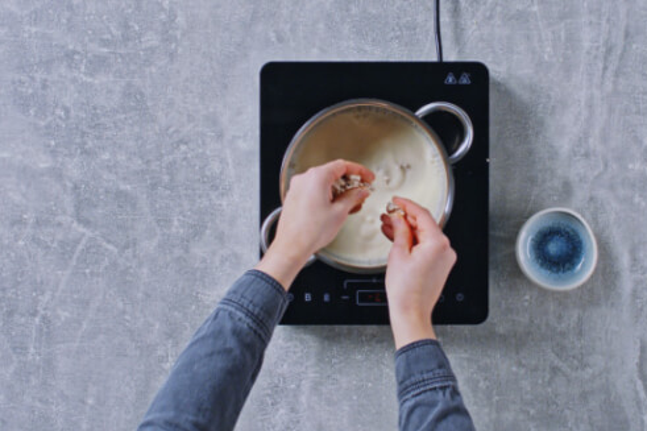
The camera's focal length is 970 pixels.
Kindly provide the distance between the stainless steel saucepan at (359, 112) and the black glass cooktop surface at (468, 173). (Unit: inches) Somewhere around 6.2 inches.
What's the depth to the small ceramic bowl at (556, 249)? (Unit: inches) Depth: 48.4 inches.
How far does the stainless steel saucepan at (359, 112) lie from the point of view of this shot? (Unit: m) Maybe 1.180 meters.
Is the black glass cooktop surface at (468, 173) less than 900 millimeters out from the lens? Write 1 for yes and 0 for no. 0
